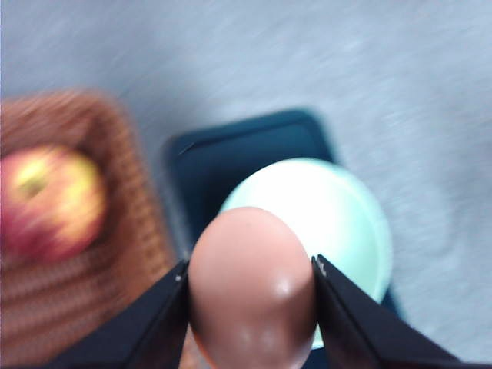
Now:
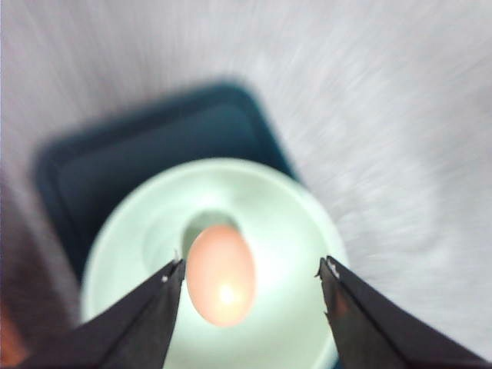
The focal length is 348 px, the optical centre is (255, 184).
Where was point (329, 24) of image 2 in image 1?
[379, 78]
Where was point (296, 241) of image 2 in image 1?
[350, 227]
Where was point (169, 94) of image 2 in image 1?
[261, 114]
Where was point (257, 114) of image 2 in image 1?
[323, 137]
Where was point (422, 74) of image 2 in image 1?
[446, 124]
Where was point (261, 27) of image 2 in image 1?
[329, 75]
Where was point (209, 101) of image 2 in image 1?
[290, 123]
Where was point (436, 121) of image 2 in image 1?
[454, 160]
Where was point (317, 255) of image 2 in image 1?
[366, 237]
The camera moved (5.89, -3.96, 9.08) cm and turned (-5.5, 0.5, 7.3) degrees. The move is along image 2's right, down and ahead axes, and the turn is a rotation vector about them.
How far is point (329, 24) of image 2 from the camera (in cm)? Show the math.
Match in image 1: (379, 78)
Lens distortion: small
Corrected for the turn = (379, 78) rotated by (5.5, -0.5, -7.3) degrees = (363, 25)
Shift in x = 363 - 329 = 34 px
Pixels from centre = 363 - 255 = 108 px
Depth = (focal length * move right - pixels from centre * move ahead) / shift = (348 * 5.89 - 108 * 9.08) / 34 = (2049.72 - 980.64) / 34 = 1069.08 / 34 = 31.4 cm
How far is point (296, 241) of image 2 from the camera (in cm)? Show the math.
Match in image 1: (350, 227)
Lens distortion: small
Corrected for the turn = (350, 227) rotated by (5.5, -0.5, -7.3) degrees = (349, 181)
Shift in y = 181 - 241 = -60 px
Pixels from centre = 181 - 184 = -3 px
Depth = (focal length * move down - pixels from centre * move ahead) / shift = (348 * (-3.96) - (-3) * 9.08) / (-60) = (-1378.08 - (-27.24)) / (-60) = -1350.84 / (-60) = 22.5 cm
